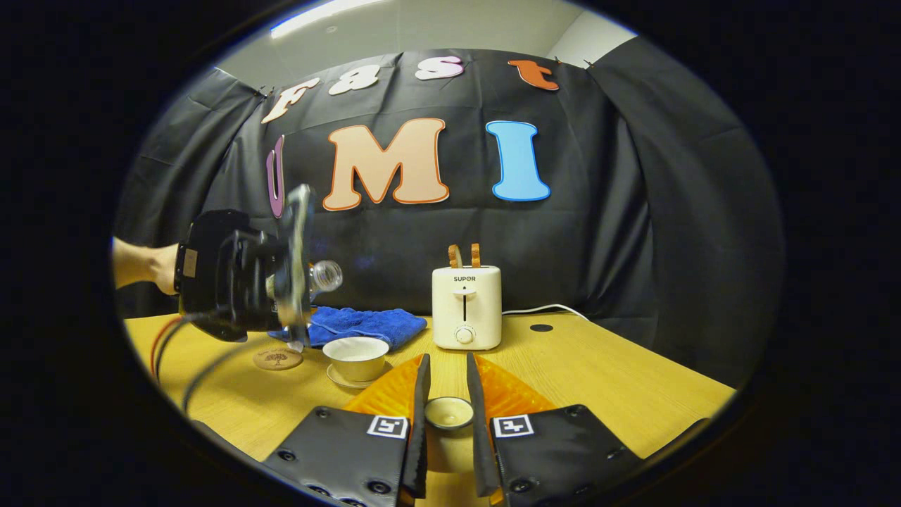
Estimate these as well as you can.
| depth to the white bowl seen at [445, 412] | 9.1 centimeters |
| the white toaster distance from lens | 37.8 centimeters |
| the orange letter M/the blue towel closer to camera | the blue towel |
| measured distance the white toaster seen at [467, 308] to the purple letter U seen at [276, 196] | 76.1 centimeters |
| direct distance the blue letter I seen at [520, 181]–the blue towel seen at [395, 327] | 53.3 centimeters |
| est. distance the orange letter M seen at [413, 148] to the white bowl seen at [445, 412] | 67.8 centimeters |
